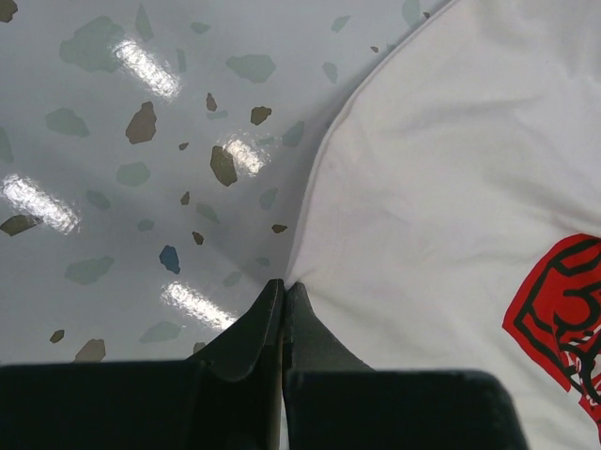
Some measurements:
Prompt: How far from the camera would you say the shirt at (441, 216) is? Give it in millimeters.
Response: 238 millimeters

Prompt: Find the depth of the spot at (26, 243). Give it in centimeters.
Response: 16.4 centimeters

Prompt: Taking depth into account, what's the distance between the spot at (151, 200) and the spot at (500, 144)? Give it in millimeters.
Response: 218 millimeters

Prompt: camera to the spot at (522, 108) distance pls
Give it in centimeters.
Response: 24.2 centimeters

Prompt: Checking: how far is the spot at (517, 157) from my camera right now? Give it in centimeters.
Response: 24.6 centimeters

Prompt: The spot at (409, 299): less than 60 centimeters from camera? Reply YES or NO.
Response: YES

